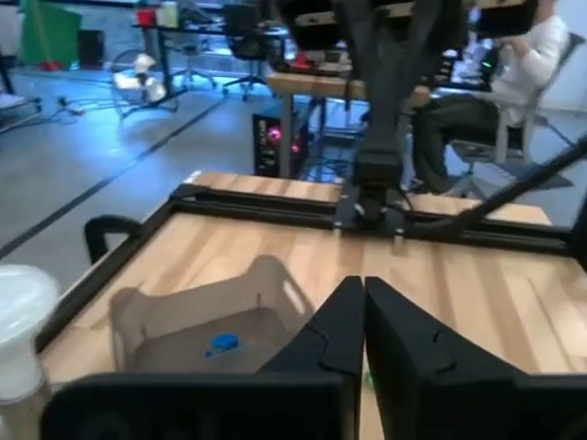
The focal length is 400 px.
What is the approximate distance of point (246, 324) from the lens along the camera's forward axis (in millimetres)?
514

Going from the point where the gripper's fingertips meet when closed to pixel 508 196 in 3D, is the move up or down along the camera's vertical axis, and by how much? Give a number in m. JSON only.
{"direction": "up", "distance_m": 0.060}

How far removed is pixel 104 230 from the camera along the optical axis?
66.3cm

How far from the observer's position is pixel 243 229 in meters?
0.72

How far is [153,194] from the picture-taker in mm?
2693

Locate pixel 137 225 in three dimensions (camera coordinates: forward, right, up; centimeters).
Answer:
(66.2, -24.9, -0.9)

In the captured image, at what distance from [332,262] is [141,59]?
4204mm

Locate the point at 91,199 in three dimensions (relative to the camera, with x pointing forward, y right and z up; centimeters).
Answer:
(263.9, -128.3, 12.8)

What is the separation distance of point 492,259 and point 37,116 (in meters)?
4.39

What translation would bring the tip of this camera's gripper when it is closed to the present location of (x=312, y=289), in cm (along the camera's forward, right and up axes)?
(47.2, 0.9, -8.1)

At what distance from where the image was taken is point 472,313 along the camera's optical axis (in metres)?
0.53

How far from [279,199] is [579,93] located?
4.74 metres

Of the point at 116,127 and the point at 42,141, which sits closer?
the point at 42,141

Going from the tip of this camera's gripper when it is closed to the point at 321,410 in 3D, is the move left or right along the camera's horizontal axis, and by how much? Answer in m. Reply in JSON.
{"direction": "left", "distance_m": 0.017}

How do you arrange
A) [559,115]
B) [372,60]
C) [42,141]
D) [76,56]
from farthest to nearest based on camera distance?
[76,56], [559,115], [42,141], [372,60]

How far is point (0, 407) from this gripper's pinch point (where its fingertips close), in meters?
0.37

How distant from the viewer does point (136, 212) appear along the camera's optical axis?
98.54 inches

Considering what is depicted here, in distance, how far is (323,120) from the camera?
9.637ft

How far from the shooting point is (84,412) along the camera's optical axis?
38 millimetres

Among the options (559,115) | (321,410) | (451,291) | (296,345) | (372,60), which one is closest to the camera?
(321,410)

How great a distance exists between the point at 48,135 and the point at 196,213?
139.23 inches

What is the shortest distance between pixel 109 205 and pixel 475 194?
227.2 centimetres

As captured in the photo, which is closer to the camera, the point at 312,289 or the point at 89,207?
the point at 312,289

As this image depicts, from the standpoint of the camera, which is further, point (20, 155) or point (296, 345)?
point (20, 155)

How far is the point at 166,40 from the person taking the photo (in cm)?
447.3

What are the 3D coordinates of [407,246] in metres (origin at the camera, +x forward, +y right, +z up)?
(0.678, 0.200, -0.046)

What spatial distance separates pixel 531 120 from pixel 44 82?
192.29 inches
